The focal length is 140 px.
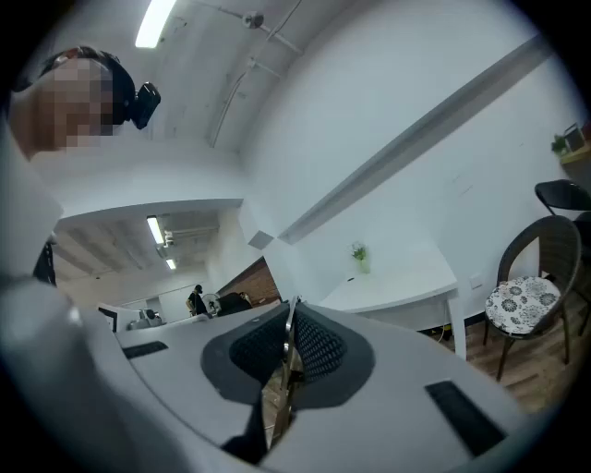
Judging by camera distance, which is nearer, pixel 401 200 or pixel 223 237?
pixel 401 200

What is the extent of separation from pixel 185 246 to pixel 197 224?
1.638 metres

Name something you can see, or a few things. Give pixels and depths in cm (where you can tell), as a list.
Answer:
- white table [406,285]: 58.8 cm
- patterned cushion [523,299]

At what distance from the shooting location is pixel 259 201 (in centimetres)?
188.4

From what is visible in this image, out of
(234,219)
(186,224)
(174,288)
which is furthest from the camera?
(174,288)

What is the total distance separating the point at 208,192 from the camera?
5.319 feet

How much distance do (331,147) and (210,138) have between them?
210.3 centimetres

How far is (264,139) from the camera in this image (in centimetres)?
165.4

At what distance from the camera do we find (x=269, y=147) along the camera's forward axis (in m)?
1.609

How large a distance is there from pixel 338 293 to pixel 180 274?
7074mm

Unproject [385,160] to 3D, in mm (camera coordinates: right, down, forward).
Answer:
(716, -595, 924)

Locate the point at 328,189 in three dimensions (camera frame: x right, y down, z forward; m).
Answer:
(0.282, -0.390, 1.160)

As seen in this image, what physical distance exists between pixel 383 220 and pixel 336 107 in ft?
3.465

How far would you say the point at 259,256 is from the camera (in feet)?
7.446

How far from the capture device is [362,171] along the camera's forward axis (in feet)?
3.380

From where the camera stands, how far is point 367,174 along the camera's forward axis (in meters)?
1.054

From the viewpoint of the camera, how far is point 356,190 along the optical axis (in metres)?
1.145

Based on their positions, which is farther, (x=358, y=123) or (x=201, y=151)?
(x=201, y=151)
